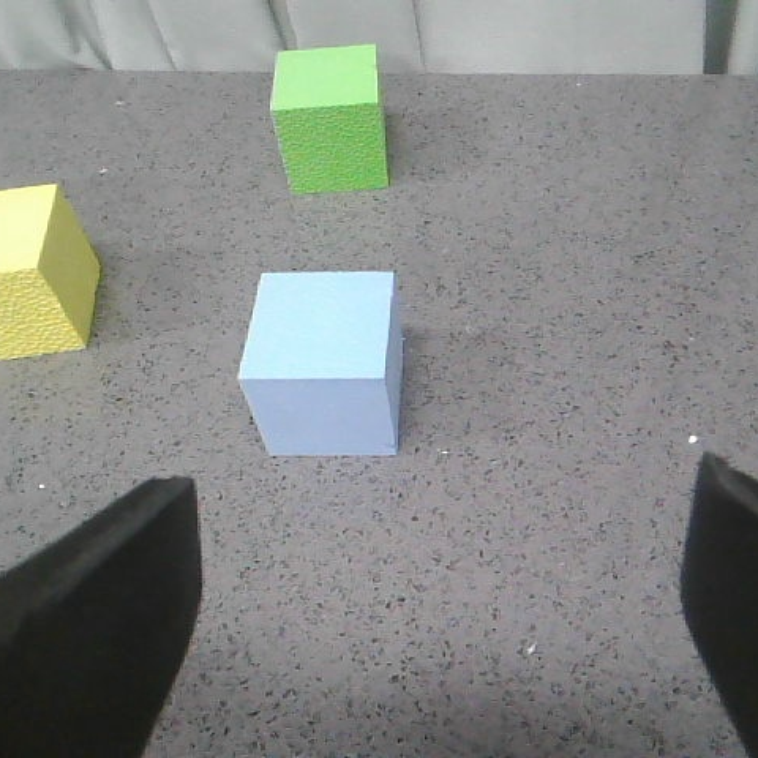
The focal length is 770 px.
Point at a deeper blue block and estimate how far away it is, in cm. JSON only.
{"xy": [322, 360], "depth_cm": 31.6}
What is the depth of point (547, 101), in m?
0.53
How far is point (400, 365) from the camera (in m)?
0.38
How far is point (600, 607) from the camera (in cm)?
30.7
